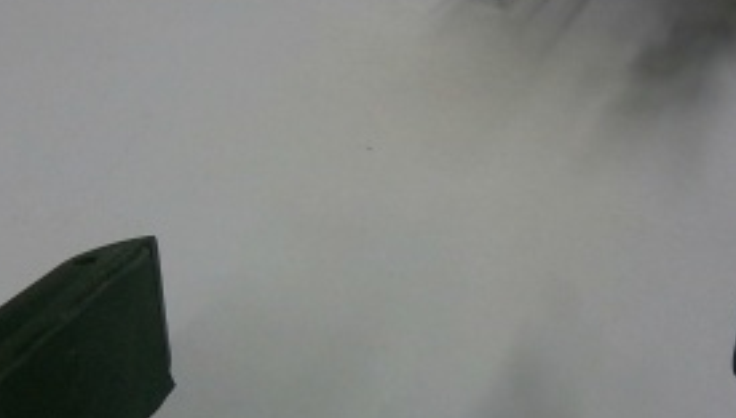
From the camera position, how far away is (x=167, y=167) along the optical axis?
205 millimetres

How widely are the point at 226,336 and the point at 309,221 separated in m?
0.049

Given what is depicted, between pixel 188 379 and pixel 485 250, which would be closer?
pixel 188 379

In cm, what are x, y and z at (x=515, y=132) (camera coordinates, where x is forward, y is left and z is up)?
(23.4, -6.0, 3.1)

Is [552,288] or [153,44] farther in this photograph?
[153,44]

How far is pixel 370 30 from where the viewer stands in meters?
0.277

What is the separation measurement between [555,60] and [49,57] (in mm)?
220

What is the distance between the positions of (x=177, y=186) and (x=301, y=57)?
0.089m

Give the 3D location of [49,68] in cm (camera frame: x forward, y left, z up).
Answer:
(23.7, 12.6, 5.5)

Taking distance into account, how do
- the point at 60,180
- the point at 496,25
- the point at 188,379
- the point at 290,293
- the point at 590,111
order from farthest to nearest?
the point at 496,25 → the point at 590,111 → the point at 60,180 → the point at 290,293 → the point at 188,379

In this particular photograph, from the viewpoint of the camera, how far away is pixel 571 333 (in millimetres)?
170

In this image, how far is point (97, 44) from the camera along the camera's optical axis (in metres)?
0.252

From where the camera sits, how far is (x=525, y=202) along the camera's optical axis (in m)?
0.207

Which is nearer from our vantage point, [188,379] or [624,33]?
[188,379]

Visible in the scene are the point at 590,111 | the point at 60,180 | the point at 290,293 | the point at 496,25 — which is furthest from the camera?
the point at 496,25

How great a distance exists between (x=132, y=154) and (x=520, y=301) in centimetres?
14.2

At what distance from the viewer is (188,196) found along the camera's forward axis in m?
0.196

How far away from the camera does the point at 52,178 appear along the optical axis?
197 millimetres

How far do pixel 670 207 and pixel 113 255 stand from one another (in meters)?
0.197

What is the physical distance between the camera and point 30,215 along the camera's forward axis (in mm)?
186

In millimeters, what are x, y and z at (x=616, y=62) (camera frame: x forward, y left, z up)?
(277, -120, 70)

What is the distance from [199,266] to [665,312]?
5.74 inches

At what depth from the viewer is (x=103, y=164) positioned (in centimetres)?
20.3
